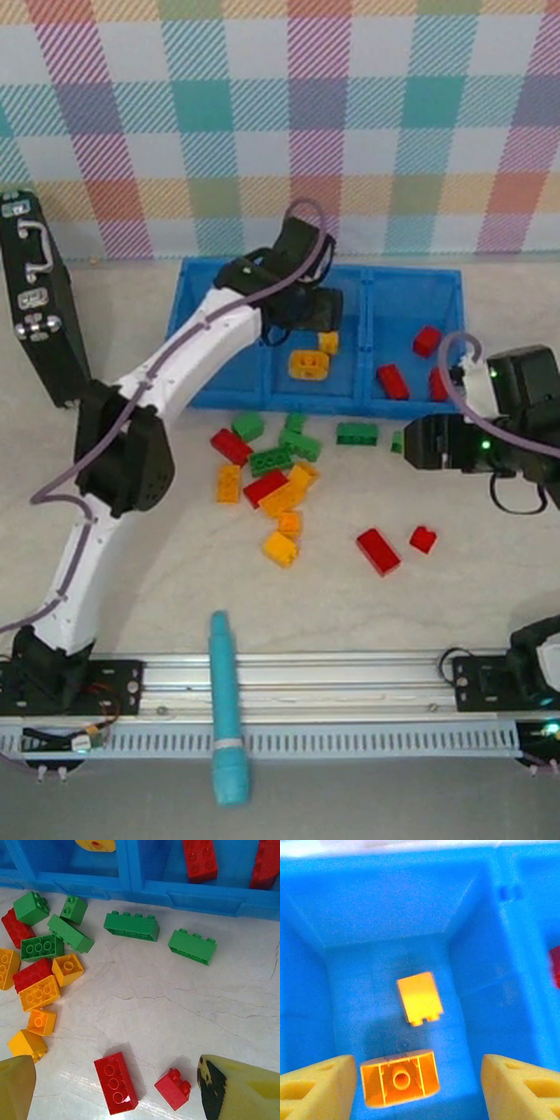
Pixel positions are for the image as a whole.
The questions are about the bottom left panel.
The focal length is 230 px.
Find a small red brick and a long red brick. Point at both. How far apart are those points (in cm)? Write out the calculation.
Small red brick: at (173, 1089), depth ~ 23.5 cm
Long red brick: at (115, 1082), depth ~ 26.9 cm
Gap across the image ~ 6.0 cm
Depth gap = 26.9 - 23.5 = 3.4 cm
Distance = sqrt(gap across the image**2 + depth gap**2) = sqrt(6.0**2 + 3.4**2) = 6.9 cm
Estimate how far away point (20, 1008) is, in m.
0.362
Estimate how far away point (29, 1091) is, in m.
0.088
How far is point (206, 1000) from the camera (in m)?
0.262
